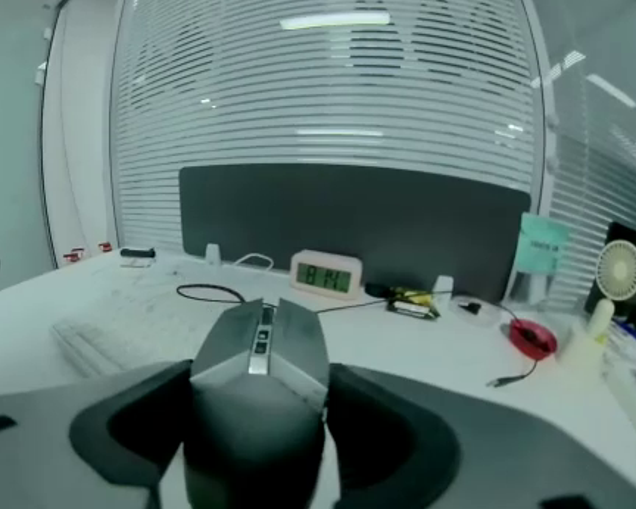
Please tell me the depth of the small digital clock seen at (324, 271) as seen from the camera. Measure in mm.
432mm

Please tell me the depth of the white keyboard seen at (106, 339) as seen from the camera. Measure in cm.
18.9cm

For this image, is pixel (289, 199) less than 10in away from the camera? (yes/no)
no

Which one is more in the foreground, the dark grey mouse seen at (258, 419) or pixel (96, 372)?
the dark grey mouse seen at (258, 419)

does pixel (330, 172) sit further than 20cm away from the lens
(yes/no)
yes

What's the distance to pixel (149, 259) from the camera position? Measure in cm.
49.4cm

